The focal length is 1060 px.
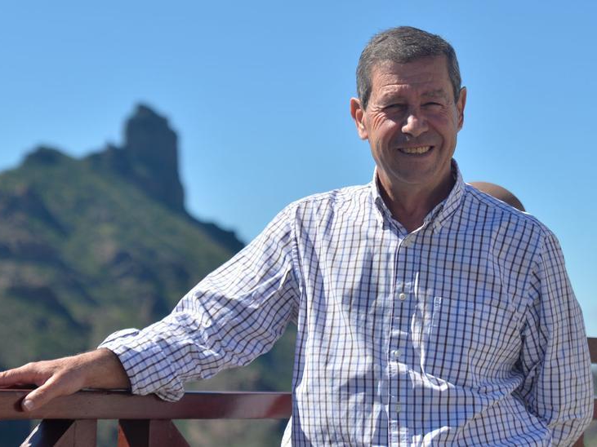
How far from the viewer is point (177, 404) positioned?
2.12m

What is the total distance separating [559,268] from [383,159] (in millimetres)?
408

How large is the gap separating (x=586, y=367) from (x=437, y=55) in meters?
0.70

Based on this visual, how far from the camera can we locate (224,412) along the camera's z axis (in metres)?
2.19

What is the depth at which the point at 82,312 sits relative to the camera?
60.9m

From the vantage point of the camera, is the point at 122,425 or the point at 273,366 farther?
the point at 273,366

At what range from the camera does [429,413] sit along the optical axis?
76.6 inches

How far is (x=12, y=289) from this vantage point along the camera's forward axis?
190 feet

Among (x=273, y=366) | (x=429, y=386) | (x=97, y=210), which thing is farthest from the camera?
(x=97, y=210)

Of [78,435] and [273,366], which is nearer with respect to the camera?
[78,435]

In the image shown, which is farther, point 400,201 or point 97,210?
point 97,210

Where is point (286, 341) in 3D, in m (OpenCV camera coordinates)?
(-0.70, 6.69, 59.82)

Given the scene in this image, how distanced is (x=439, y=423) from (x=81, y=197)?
7335 cm

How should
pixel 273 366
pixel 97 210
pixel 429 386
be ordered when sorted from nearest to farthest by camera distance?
pixel 429 386 → pixel 273 366 → pixel 97 210

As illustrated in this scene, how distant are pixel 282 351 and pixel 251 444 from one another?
25.4ft

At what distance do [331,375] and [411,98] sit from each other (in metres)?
0.55

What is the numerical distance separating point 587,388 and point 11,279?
5920cm

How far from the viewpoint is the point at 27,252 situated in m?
64.7

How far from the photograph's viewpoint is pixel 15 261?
210 feet

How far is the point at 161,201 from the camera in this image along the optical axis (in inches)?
3010

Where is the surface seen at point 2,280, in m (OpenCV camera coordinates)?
(-16.60, 3.18, 58.64)

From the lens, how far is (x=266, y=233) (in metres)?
2.21

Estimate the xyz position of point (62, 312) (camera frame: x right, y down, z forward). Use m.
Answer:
(-13.32, 5.05, 59.22)
